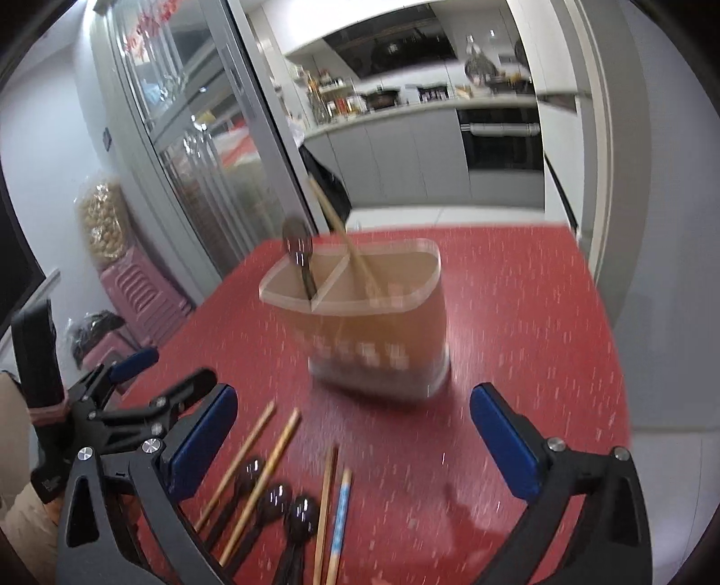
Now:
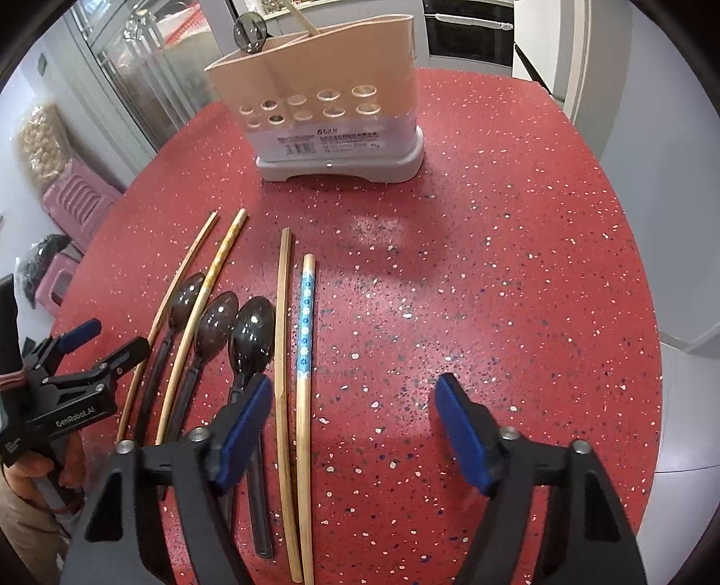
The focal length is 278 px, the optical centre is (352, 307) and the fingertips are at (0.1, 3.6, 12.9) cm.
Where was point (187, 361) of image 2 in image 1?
[249, 522]
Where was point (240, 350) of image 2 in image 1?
[293, 524]
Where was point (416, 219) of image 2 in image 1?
[433, 444]
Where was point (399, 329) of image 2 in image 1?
[406, 531]
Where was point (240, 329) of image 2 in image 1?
[294, 509]
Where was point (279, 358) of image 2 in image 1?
[320, 540]
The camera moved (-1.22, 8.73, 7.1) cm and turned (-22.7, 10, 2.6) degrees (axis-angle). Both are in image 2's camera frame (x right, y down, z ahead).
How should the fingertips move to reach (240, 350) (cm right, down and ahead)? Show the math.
In image 1: (293, 524)
Lens distortion: too large to triangulate
Depth by eye: about 16.1 cm
Right of the camera: about -6.9 cm
Down from the camera: about 2.7 cm
From the fingertips = (right, down, depth) - fingertips = (-6.9, 2.7, 16.1) - (0.1, 3.6, 12.9) = (-7.0, -0.9, 3.2) cm
If I closed now, would that point be between the fingertips? no
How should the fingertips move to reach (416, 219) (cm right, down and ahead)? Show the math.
In image 1: (433, 444)
Lens distortion: too large to triangulate
Depth by eye: about 18.7 cm
Right of the camera: about 4.6 cm
Down from the camera: about -6.3 cm
From the fingertips = (right, down, depth) - fingertips = (4.6, -6.3, 18.7) - (0.1, 3.6, 12.9) = (4.5, -9.9, 5.8) cm
If I closed now, would that point be between the fingertips? no
